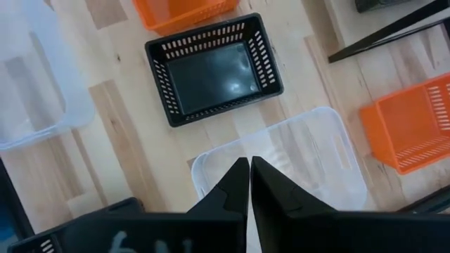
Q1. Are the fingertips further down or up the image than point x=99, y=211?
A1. up

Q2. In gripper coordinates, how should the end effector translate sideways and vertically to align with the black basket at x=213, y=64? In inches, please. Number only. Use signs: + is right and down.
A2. (-1.3, -0.9)

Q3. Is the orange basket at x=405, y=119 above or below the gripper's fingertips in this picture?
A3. above

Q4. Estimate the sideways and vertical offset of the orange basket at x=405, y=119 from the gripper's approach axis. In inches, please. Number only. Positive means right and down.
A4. (11.2, 2.5)

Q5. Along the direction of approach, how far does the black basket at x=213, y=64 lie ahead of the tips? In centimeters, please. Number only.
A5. 26.3

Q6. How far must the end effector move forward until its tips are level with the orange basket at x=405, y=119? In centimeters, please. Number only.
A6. 26.3

